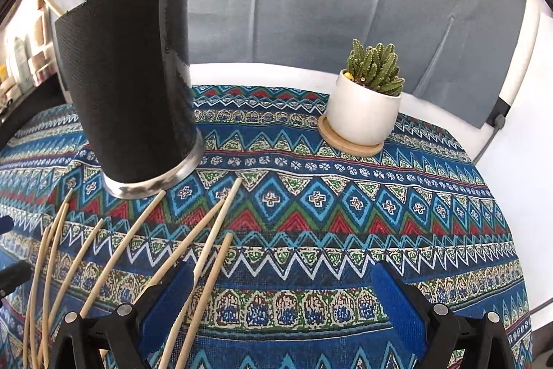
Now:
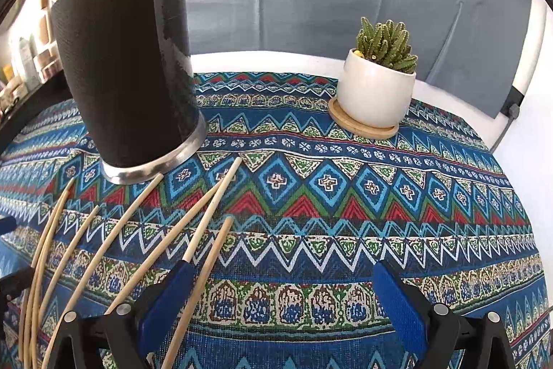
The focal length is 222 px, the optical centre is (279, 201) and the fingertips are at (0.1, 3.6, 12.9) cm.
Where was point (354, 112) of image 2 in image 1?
[342, 131]
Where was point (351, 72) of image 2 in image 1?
[341, 94]
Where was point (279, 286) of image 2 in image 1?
[275, 293]
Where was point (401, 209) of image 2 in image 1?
[382, 223]
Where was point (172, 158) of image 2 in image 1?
[172, 174]
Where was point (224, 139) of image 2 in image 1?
[221, 157]
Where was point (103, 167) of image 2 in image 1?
[105, 180]
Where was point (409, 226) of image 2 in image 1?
[390, 239]
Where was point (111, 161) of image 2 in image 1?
[114, 175]
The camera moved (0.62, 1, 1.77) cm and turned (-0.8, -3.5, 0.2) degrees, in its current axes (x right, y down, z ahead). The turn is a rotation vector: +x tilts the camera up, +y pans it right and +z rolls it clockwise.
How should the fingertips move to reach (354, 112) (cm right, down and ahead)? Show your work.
In image 1: (342, 131)
Lens distortion: too large to triangulate
Estimated depth ≈ 19.6 cm
Right of the camera ≈ 7.3 cm
Down from the camera ≈ -8.7 cm
From the fingertips = (right, down, depth) - fingertips = (7.3, -8.7, 19.6) - (0.1, 3.6, 12.9) = (7.2, -12.3, 6.7) cm
Between the fingers? no
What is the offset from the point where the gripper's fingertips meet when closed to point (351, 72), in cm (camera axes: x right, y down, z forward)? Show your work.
In image 1: (341, 94)
Lens distortion: too large to triangulate
Estimated depth ≈ 17.3 cm
Right of the camera ≈ 6.7 cm
Down from the camera ≈ -12.0 cm
From the fingertips = (right, down, depth) - fingertips = (6.7, -12.0, 17.3) - (0.1, 3.6, 12.9) = (6.6, -15.6, 4.4) cm
Between the fingers? no
